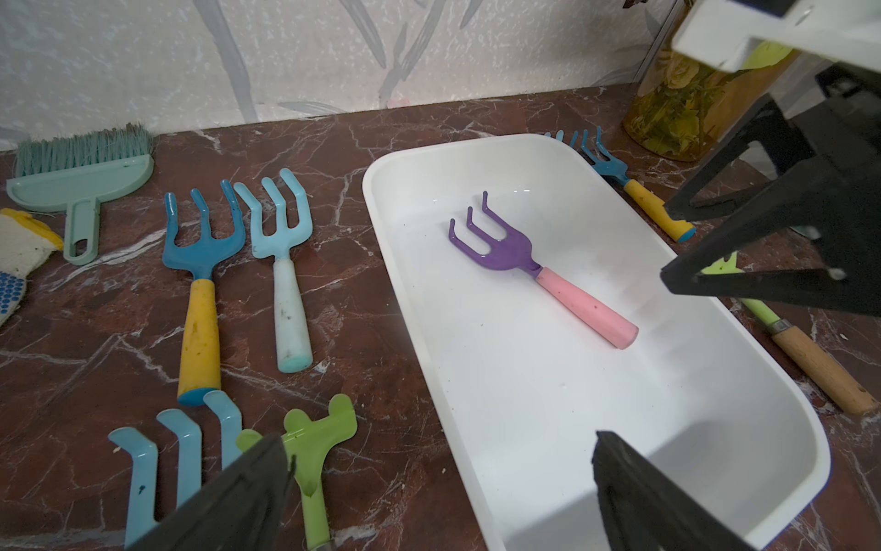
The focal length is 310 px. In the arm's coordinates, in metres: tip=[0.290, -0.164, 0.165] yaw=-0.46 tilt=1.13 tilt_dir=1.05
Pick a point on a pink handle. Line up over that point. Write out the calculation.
Pink handle: pixel (619, 331)
Spot straight below the gripper: (413, 494)
Offset right in the picture ≈ 0.183 m
Offset up in the picture ≈ 0.114 m
Picture right, in the arm's axes = (cos(yaw), sin(yaw)) = (cos(-0.46), sin(-0.46)) = (0.896, -0.444)
Picture up, in the arm's axes = (-sin(yaw), cos(yaw)) = (0.444, 0.896)
Move = offset right × picture right + offset up × picture up = 0.183 × (0.896, -0.444) + 0.114 × (0.444, 0.896) = (0.215, 0.021) m
Target = tip + move = (0.290, -0.164) + (0.215, 0.021) = (0.505, -0.143) m
Distance to move = √(0.215² + 0.021²) = 0.216 m
Lined up to begin with (within 0.02 m)? 0.216 ≥ 0.02, so no
